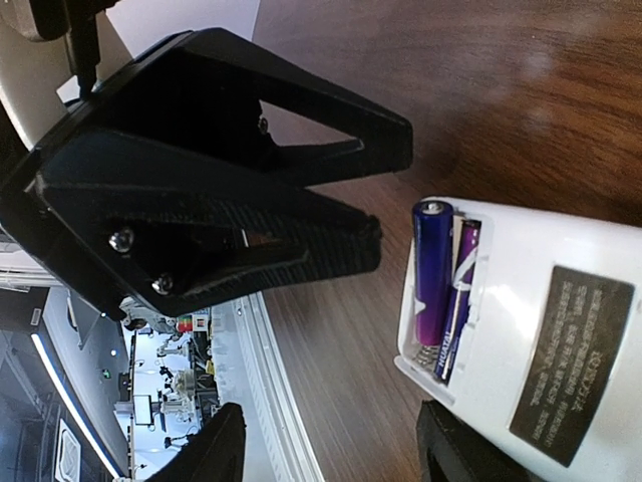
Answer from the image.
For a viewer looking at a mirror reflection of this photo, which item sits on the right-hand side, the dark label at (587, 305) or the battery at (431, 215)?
the battery
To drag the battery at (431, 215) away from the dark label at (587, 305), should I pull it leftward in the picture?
yes
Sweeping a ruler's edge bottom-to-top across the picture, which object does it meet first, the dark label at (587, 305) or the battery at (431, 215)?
the dark label
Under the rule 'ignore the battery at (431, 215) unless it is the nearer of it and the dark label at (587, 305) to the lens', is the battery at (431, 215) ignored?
yes
